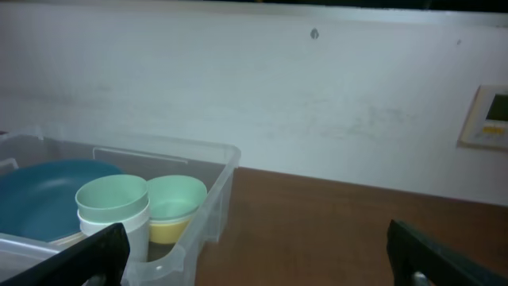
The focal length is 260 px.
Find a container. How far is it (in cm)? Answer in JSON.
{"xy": [226, 171], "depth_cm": 36.1}
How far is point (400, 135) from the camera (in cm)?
57.7
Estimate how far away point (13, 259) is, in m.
0.221
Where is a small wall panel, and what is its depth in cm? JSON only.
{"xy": [490, 115], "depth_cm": 52.0}
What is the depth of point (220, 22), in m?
0.574
